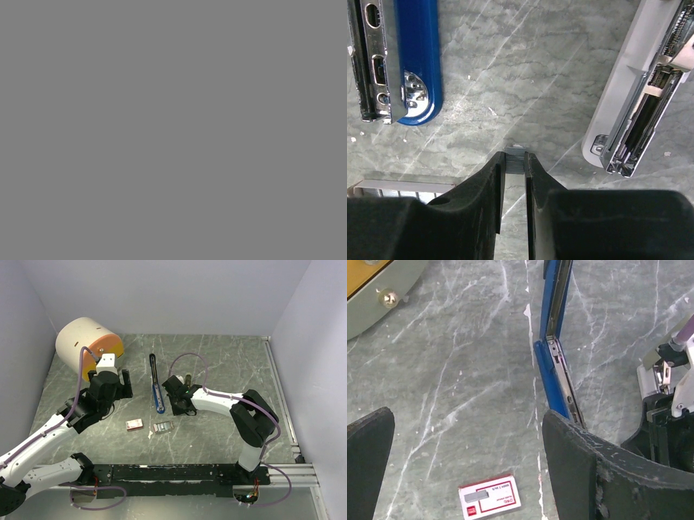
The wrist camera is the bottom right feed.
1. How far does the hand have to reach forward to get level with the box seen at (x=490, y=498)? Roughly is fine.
3 cm
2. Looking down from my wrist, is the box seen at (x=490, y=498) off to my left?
Nope
